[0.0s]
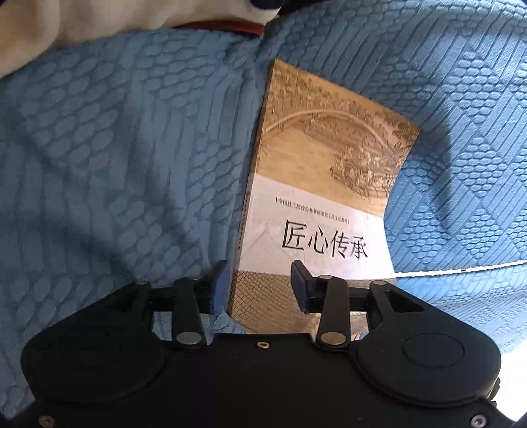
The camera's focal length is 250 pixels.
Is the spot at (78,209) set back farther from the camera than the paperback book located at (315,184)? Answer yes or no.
No.
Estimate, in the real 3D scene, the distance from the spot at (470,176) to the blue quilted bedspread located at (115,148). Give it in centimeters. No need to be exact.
36 centimetres.
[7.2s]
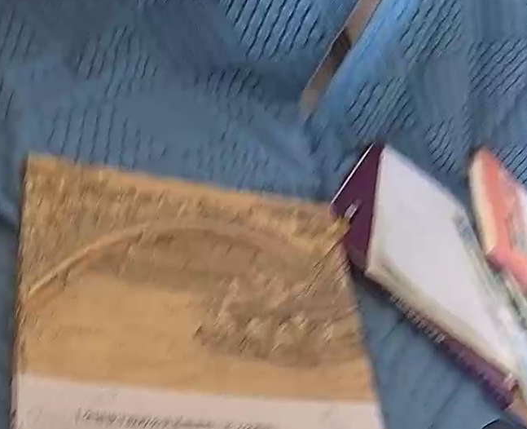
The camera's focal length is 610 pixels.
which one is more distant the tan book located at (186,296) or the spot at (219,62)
The spot at (219,62).
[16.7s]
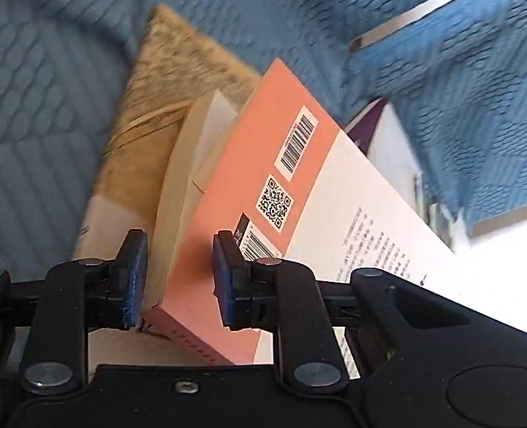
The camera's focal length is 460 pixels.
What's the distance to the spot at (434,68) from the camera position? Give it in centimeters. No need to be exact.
44 centimetres.
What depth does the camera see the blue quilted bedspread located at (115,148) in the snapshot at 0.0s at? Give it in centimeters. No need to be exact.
12 centimetres.
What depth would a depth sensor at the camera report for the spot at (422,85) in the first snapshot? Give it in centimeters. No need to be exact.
19 centimetres.
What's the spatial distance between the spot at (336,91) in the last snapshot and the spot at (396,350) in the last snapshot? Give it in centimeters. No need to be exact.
38 centimetres.
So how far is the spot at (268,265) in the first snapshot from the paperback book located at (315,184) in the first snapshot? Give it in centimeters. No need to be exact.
9 centimetres.
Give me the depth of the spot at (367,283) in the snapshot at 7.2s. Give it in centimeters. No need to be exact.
39 centimetres.
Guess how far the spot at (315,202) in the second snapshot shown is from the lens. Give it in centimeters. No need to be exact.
43 centimetres.
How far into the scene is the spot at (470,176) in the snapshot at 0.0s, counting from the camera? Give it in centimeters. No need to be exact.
22 centimetres.
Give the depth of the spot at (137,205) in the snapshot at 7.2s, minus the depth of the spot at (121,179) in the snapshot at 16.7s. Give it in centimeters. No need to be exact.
11 centimetres.
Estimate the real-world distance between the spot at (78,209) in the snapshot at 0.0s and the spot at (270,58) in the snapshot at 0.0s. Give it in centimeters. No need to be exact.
21 centimetres.
